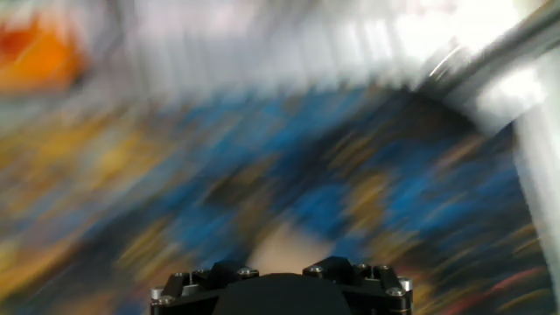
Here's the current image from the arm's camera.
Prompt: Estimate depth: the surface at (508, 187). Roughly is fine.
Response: 0.45 metres

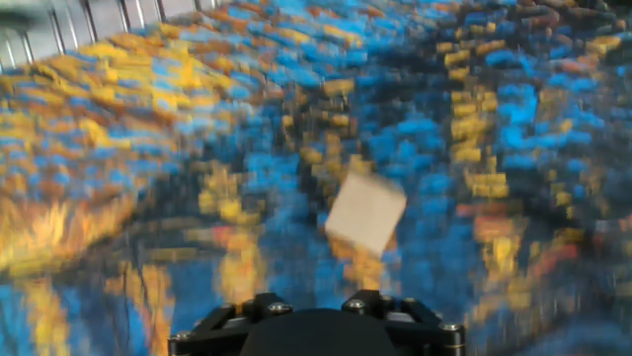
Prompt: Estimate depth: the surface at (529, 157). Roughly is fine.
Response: 0.45 metres

